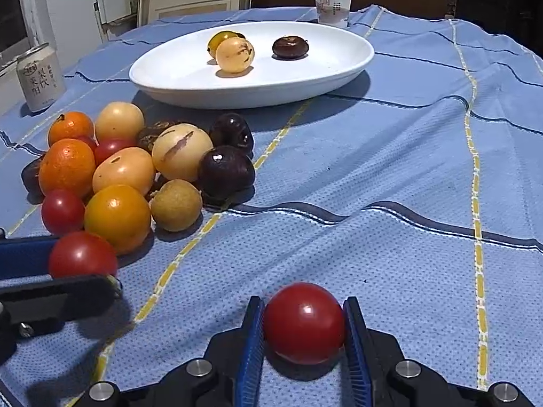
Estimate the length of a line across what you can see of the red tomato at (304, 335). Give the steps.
True size ≈ 2.9 cm
Opposite edges: (304, 282), (304, 364)
Apparent size = 364 - 282 = 82 px
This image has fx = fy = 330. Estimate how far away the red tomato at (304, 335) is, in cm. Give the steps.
Distance from the camera = focal length · true size / apparent size = 330 · 2.9 / 82 = 11.7 cm
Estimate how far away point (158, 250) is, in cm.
16.4
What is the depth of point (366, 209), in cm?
17.2
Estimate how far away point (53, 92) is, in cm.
32.8
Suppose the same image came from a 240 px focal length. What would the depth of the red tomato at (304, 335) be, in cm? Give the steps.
Distance from the camera = focal length · true size / apparent size = 240 · 2.9 / 82 = 8.5 cm
